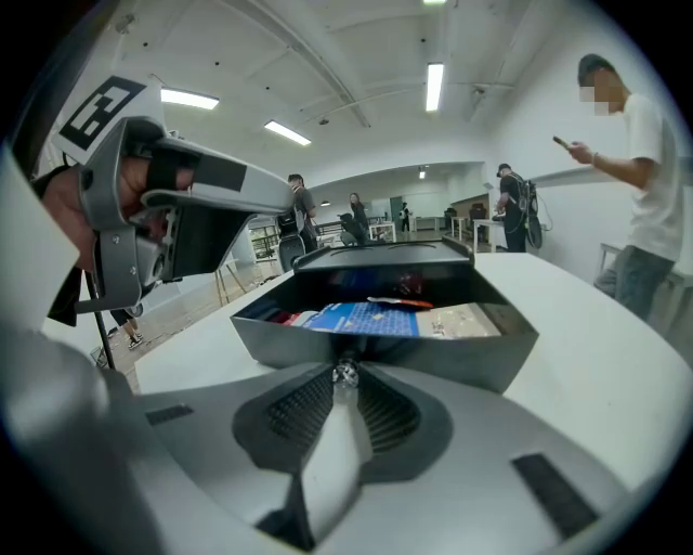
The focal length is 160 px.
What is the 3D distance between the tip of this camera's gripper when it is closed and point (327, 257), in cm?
20.5

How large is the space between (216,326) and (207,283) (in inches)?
221.13

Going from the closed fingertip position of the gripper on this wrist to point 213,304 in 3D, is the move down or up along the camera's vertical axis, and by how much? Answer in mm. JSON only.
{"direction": "down", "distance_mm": 372}

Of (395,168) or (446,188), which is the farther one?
(446,188)

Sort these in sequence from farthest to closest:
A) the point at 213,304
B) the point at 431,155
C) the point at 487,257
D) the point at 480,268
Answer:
the point at 431,155
the point at 213,304
the point at 487,257
the point at 480,268

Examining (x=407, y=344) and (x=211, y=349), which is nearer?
(x=407, y=344)

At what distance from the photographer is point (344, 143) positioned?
3552mm

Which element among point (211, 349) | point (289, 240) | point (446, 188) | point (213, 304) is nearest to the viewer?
point (211, 349)

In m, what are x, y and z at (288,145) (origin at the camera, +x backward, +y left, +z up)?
(-3.735, 1.714, 3.867)

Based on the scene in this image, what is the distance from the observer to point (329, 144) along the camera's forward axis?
365.9 cm

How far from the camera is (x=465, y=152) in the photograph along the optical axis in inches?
106.41

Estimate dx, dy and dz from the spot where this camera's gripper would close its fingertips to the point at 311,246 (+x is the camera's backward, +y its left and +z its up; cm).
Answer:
(-169.2, 41.4, 44.2)

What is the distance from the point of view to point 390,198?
540.4 centimetres

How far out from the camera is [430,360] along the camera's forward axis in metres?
0.085

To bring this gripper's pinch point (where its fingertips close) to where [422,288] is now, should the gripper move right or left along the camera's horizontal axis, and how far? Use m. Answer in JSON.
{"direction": "right", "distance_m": 0.103}

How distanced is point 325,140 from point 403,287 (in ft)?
17.015

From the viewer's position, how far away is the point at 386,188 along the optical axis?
5247mm

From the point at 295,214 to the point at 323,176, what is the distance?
3382 millimetres

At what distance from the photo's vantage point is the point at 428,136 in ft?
9.376

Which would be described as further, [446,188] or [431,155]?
[446,188]

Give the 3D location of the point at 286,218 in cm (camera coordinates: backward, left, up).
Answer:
(-159.5, 65.3, 65.8)

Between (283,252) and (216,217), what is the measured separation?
5.677 ft

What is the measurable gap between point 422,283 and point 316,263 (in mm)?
155

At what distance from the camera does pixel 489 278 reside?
0.286 metres

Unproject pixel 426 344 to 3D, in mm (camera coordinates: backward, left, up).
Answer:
(-82, -43, -35)

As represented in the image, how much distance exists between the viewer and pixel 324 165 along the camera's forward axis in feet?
12.961

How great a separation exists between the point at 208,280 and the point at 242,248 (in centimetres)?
165.8
